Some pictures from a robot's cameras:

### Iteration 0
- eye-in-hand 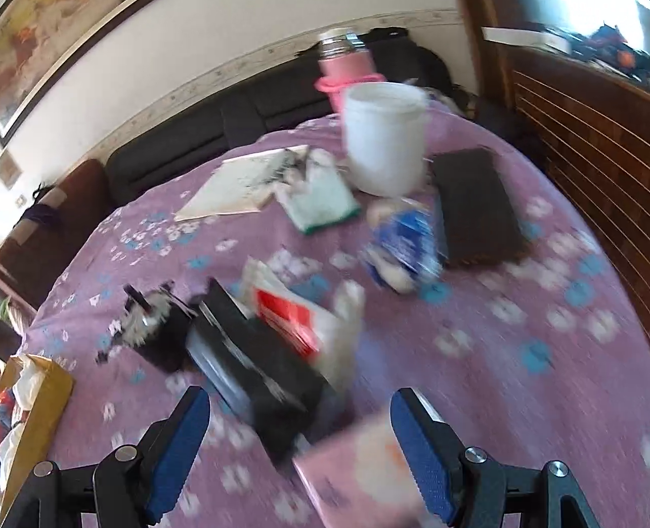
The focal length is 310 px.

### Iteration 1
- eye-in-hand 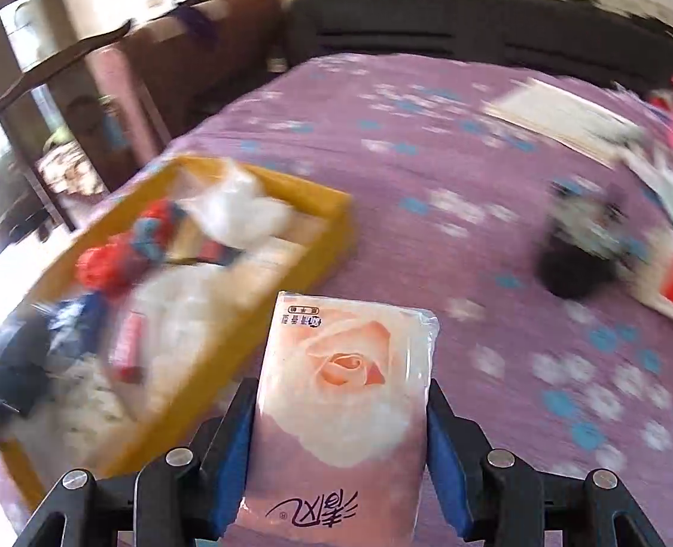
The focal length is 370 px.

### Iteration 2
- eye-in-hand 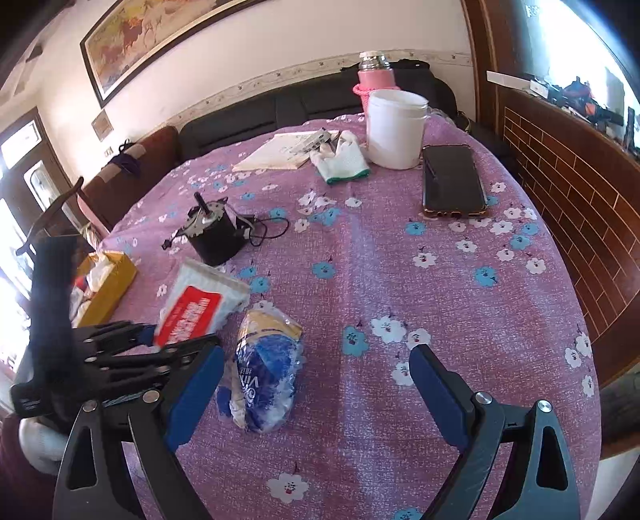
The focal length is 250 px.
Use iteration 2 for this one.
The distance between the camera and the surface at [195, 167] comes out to 64.0 cm.
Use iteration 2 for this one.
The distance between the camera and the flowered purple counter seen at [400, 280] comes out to 20.4 cm.
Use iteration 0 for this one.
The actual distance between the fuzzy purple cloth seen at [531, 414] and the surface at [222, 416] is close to 20.7 cm.
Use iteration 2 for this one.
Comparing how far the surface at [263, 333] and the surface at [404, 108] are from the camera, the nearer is the surface at [263, 333].
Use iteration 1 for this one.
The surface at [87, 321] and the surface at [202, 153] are 27.6 cm apart.
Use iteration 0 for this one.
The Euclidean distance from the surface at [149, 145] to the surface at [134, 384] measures 157.6 cm.
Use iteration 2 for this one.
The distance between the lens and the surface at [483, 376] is 12.9 cm.
